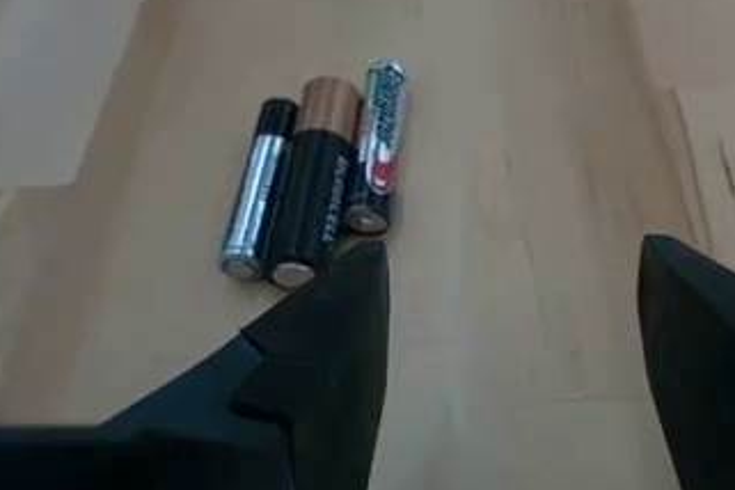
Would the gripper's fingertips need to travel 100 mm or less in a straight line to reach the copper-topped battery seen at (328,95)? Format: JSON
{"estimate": true}

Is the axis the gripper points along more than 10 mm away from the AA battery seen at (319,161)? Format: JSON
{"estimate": true}

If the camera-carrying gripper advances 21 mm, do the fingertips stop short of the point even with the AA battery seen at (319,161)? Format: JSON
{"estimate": true}

